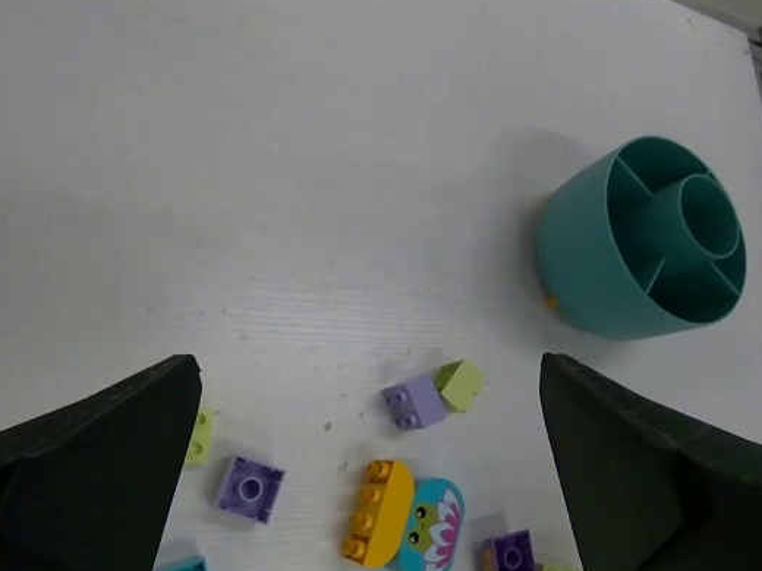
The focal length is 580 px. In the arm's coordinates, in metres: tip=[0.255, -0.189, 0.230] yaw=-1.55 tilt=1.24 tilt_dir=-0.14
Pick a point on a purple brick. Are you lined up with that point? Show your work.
Purple brick: at (248, 489)
Going straight down, the gripper lands at: (221, 436)
Error right in the picture ~ 0.016 m
Error up in the picture ~ -0.030 m
Picture right, in the arm's axes = (cos(yaw), sin(yaw)) = (cos(-1.55), sin(-1.55)) = (0.021, -1.000)
Picture up, in the arm's axes = (-sin(yaw), cos(yaw)) = (1.000, 0.021)
Move = error right * picture right + error up * picture up = 0.016 * (0.021, -1.000) + (-0.030) * (1.000, 0.021) = (-0.030, -0.017) m
Goal = tip + move = (0.255, -0.189) + (-0.030, -0.017) = (0.225, -0.206) m
Distance to move = sqrt((-0.030)**2 + (-0.017)**2) = 0.034 m
Lined up (within 0.02 m)? 0.034 >= 0.02, so no
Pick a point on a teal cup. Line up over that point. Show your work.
Teal cup: at (639, 237)
Going straight down, the gripper lands at: (221, 436)
Error right in the picture ~ 0.272 m
Error up in the picture ~ 0.144 m
Picture right, in the arm's axes = (cos(yaw), sin(yaw)) = (cos(-1.55), sin(-1.55)) = (0.021, -1.000)
Picture up, in the arm's axes = (-sin(yaw), cos(yaw)) = (1.000, 0.021)
Move = error right * picture right + error up * picture up = 0.272 * (0.021, -1.000) + 0.144 * (1.000, 0.021) = (0.150, -0.269) m
Goal = tip + move = (0.255, -0.189) + (0.150, -0.269) = (0.405, -0.458) m
Distance to move = sqrt(0.150**2 + (-0.269)**2) = 0.308 m
Lined up already (within 0.02 m)? 0.308 >= 0.02, so no
